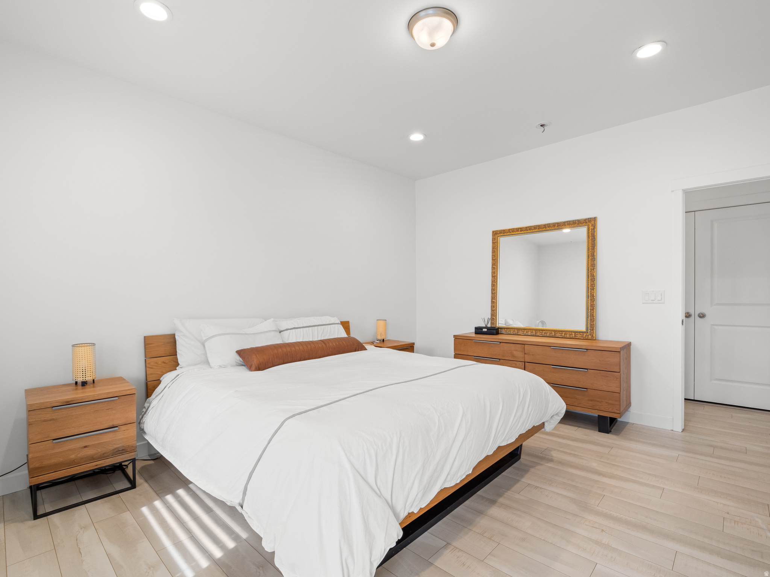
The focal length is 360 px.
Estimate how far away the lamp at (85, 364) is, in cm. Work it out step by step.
Edges: (83, 343), (84, 385)
Real size ≈ 28.0 cm
Size in the image = √((84 − 83)² + (385 − 343)²) = 42 px
Distance from the camera = focal length × real size ÷ size in the image = 360 × 28.0 ÷ 42 = 240.0 cm
